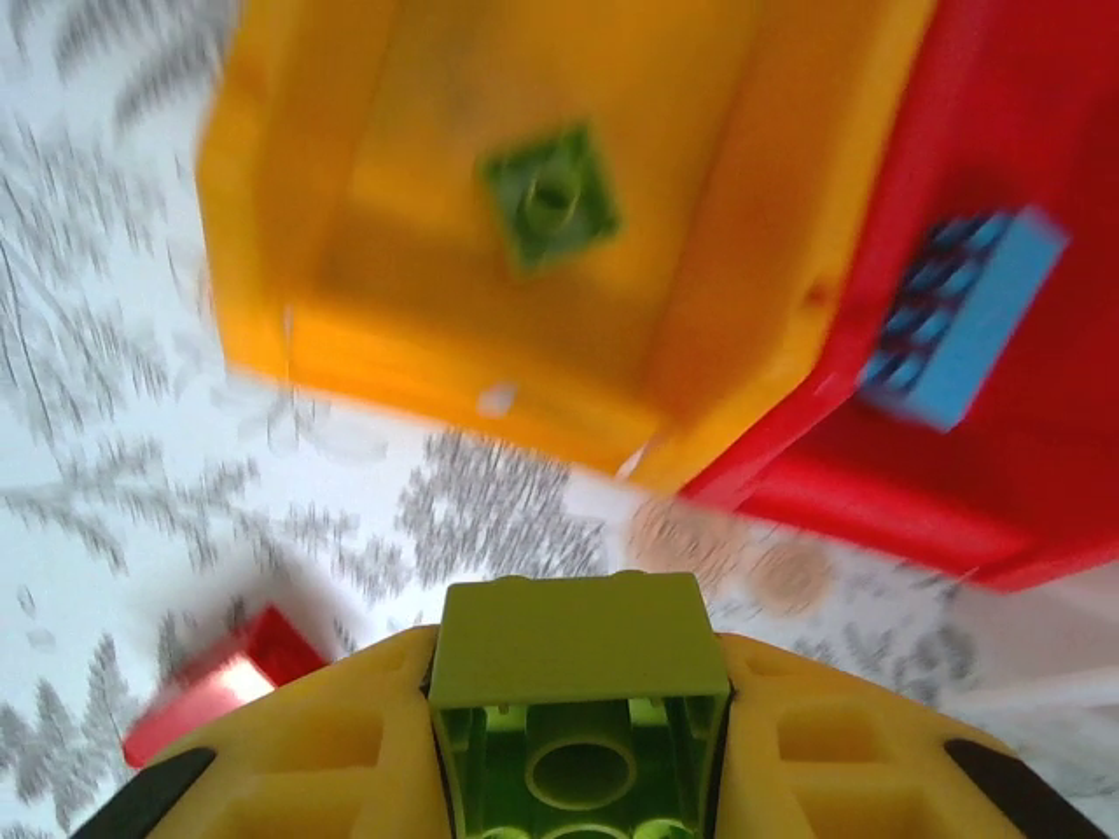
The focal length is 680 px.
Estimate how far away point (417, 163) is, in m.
0.190
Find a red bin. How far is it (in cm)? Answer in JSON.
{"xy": [875, 490], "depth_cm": 18.6}
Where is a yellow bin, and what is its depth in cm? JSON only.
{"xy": [455, 367], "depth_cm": 16.0}
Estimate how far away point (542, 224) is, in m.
0.178
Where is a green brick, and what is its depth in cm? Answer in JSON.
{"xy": [574, 644], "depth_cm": 7.6}
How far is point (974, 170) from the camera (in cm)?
22.1
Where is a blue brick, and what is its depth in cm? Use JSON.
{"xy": [959, 315], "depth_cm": 19.5}
